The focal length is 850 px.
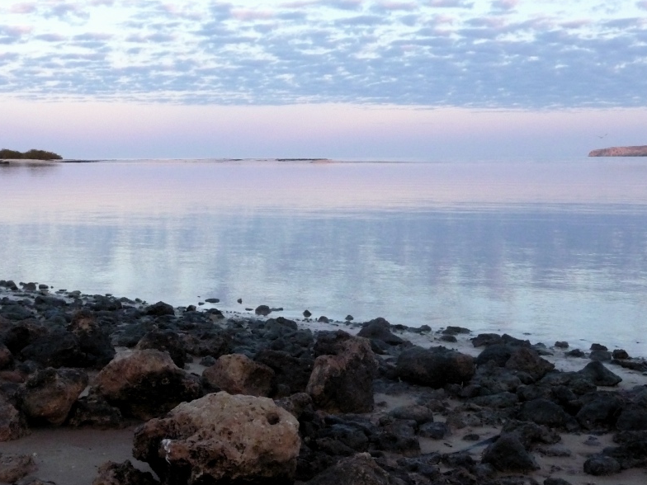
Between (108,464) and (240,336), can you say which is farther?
(240,336)

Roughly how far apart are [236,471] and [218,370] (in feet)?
8.17

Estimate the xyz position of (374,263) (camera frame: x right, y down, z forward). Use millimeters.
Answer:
(1105, 459, 18595)

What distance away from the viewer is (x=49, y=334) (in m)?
8.66

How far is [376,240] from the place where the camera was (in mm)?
22352

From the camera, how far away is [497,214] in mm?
30151

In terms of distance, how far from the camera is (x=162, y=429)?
17.1 ft

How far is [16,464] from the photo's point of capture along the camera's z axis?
18.3 ft

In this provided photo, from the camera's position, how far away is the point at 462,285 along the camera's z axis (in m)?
15.9

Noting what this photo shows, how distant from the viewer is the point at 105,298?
548 inches

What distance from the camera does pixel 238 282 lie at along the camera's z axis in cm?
1634

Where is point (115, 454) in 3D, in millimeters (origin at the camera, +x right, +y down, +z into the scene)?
(-1467, 1502, 6070)

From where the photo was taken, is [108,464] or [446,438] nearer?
[108,464]

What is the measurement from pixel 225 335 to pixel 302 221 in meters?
17.5

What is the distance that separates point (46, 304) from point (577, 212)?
22.3 meters

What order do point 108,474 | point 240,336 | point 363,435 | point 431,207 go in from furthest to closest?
point 431,207, point 240,336, point 363,435, point 108,474

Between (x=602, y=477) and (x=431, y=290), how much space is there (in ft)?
31.2

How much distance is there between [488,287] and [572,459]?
31.0 feet

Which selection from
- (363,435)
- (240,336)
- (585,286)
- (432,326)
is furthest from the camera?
(585,286)

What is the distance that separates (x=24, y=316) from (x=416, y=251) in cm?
1072

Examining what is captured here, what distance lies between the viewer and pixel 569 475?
19.8ft

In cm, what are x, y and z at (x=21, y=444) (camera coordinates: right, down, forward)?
(-215, 144, 611)

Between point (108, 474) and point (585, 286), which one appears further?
point (585, 286)
